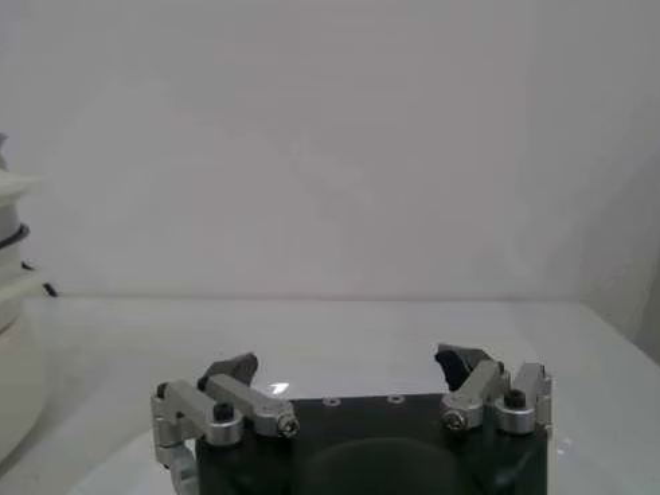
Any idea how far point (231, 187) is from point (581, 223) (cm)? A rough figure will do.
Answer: 44
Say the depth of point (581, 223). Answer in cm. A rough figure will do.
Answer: 54
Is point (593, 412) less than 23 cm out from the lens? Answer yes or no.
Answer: No.
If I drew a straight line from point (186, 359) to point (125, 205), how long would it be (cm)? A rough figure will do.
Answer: 26
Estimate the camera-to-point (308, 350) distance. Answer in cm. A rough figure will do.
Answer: 46
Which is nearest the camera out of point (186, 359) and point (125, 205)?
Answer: point (186, 359)
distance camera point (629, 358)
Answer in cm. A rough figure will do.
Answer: 42
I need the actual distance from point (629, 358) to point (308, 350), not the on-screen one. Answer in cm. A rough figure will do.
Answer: 31
